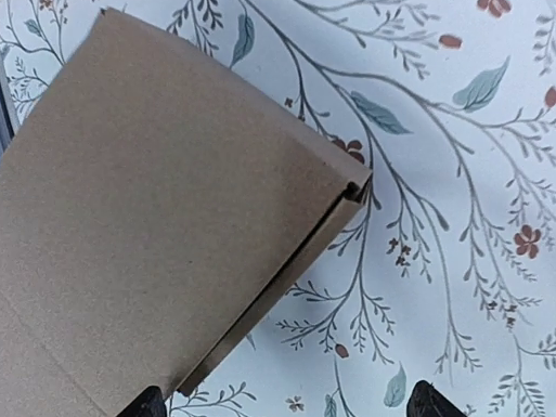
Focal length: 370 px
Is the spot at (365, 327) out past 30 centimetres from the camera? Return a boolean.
False

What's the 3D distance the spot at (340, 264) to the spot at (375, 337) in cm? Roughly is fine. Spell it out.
Four centimetres.

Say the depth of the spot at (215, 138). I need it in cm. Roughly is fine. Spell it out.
Ten centimetres.

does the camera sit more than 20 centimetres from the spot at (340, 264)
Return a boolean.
False

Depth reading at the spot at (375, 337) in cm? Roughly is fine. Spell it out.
Sixteen centimetres.

